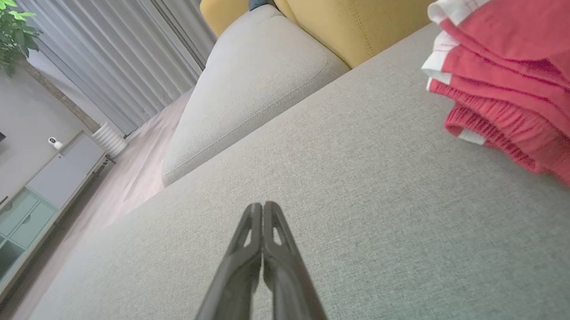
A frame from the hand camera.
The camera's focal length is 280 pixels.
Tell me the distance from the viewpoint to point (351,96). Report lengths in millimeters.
approximately 361 millimeters
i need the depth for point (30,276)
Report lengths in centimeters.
approximately 181.0 centimeters
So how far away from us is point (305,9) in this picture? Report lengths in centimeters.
approximately 89.0 centimeters
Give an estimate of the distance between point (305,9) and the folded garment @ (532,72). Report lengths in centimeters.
approximately 85.1 centimeters
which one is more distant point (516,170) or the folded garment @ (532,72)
point (516,170)
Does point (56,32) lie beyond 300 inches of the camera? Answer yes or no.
no
